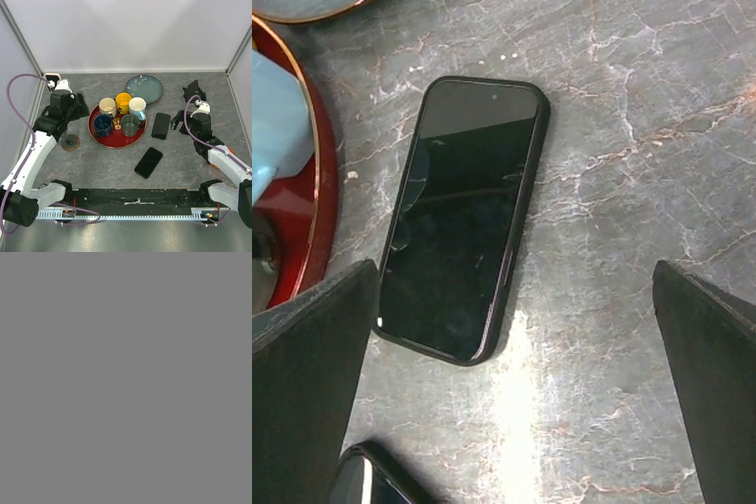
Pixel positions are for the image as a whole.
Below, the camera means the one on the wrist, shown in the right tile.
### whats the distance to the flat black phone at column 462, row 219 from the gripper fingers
around 4.5 in

